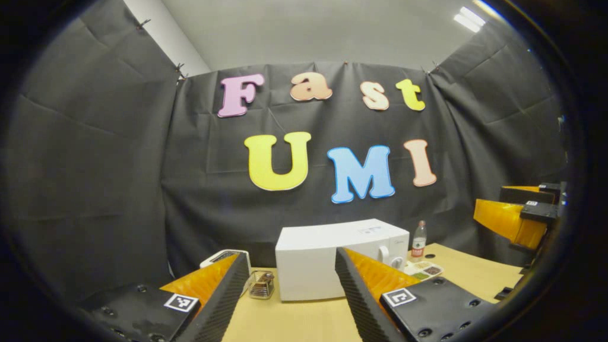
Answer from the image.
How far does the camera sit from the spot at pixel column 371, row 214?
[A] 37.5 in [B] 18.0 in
[A] 37.5 in
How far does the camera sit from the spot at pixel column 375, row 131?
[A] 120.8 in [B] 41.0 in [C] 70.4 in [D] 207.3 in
[B] 41.0 in
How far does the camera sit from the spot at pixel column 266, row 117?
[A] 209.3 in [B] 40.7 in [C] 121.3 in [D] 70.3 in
[B] 40.7 in
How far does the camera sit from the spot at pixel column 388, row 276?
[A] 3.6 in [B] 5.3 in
[A] 3.6 in
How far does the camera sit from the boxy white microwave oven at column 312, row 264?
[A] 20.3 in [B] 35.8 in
[A] 20.3 in
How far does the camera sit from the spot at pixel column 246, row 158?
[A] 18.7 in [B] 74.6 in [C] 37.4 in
[C] 37.4 in
